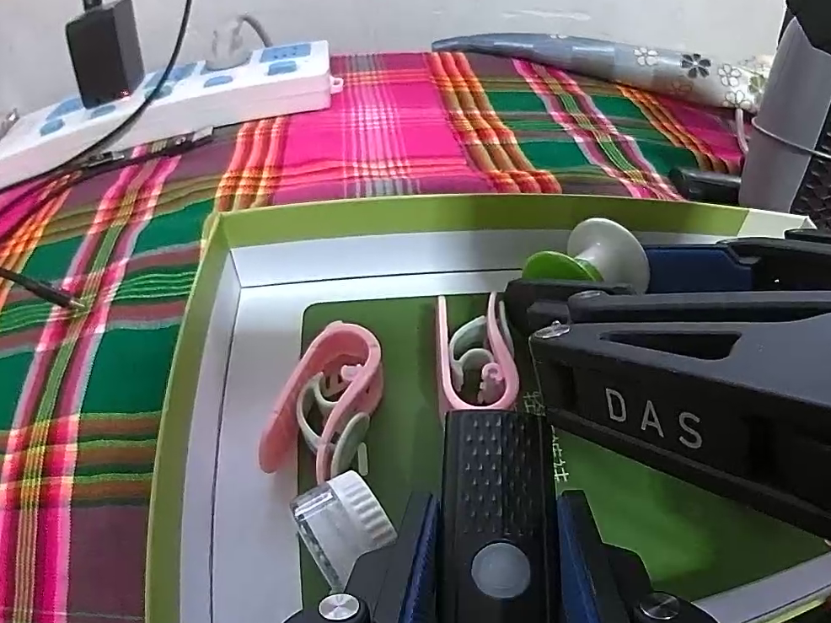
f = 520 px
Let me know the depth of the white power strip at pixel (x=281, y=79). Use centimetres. ~24.9 cm.
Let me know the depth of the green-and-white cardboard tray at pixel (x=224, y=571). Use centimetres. ~11.5 cm.
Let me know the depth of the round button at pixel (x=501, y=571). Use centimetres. ~10.3 cm.
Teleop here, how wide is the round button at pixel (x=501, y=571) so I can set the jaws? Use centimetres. ~1.2 cm.
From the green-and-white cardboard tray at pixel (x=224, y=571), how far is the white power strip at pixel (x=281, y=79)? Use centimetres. ~26.3 cm.
